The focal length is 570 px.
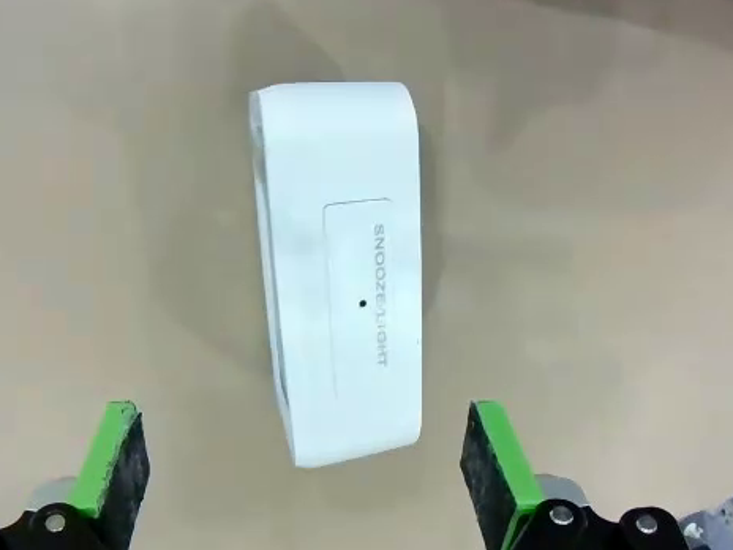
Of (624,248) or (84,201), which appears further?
(624,248)

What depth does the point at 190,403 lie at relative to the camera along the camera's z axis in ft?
0.83

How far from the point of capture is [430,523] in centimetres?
30.5

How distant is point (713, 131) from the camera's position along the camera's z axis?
0.889ft

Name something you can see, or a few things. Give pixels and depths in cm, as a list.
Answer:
- clock (334, 267): 16.9 cm

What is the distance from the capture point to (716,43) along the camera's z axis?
25.5 centimetres

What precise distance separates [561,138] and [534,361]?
0.371 ft

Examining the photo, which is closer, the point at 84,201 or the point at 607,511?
the point at 84,201

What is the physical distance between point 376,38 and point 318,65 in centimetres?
2.7

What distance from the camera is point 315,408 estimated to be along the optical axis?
183mm

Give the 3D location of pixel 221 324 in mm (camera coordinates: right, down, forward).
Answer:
(-63, 22, 244)

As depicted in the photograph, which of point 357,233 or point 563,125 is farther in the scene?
point 563,125

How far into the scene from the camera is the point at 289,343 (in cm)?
17.4

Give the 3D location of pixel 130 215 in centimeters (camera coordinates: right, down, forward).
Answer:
(-9.7, -2.4, 22.2)

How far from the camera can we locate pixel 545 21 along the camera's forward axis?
0.765 ft

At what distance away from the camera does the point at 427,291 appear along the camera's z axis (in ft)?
0.85

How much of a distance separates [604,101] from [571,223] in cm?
6.2

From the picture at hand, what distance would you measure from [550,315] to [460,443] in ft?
0.27
